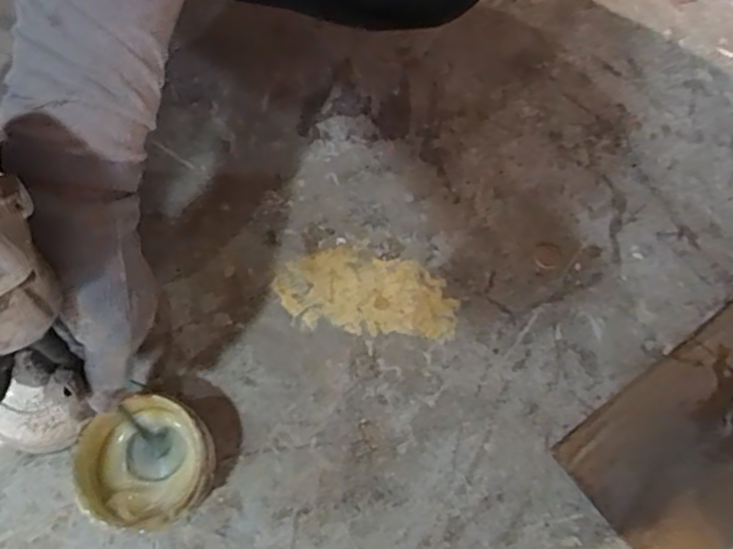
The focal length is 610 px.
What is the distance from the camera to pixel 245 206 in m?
0.472

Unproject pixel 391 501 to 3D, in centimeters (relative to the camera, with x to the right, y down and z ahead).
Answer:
(1.5, 15.3, 41.1)

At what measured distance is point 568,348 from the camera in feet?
1.518

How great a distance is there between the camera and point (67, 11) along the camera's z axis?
0.779ft

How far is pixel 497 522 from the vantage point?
1.369ft

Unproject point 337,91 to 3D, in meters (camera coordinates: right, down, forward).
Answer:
(-0.027, -0.155, 0.518)

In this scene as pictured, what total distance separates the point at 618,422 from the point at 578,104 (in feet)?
0.858

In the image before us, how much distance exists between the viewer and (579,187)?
50.9 centimetres

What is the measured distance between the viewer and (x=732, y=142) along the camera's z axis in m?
0.538

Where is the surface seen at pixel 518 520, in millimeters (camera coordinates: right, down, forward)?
(100, 166, 420)

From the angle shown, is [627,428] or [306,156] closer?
[627,428]

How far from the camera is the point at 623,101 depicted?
0.545 meters

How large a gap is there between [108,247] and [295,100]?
298mm

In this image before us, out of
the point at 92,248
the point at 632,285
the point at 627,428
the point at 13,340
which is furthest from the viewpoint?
the point at 632,285

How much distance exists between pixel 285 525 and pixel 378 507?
6.4cm

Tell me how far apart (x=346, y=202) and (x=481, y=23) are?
0.225 meters

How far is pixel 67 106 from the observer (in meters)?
0.239

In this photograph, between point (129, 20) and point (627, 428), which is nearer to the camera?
point (129, 20)

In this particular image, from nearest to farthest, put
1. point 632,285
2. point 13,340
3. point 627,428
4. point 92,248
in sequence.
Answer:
point 13,340 → point 92,248 → point 627,428 → point 632,285

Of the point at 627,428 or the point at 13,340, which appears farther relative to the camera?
the point at 627,428

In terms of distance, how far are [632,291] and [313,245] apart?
24.5 cm

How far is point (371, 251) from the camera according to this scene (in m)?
0.470

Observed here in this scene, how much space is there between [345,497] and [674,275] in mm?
305
